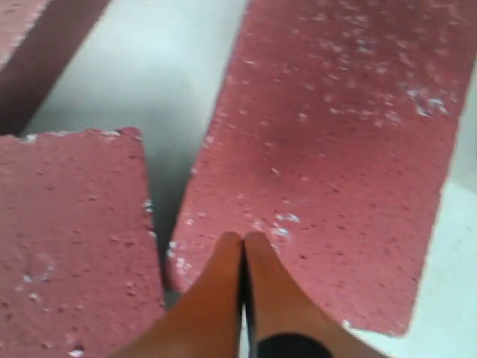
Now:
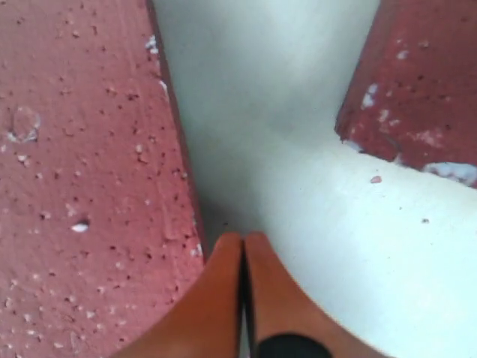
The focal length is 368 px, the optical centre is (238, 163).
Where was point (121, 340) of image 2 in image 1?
out of view
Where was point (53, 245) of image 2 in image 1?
out of view
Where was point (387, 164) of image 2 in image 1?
hidden
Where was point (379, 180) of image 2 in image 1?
hidden
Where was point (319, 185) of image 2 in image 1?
hidden
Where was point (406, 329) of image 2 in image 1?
out of view
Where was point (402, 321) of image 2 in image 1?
out of view
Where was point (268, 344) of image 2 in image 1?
on the gripper
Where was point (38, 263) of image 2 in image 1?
out of view
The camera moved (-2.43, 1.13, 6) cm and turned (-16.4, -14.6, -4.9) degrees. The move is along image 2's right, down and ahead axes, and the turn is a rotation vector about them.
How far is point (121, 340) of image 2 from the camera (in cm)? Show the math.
Match in image 1: out of view, so can't triangulate
Depth by eye ≈ 14.4 cm
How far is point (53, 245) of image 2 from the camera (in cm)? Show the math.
Match in image 1: out of view, so can't triangulate
Depth by eye ≈ 13.9 cm
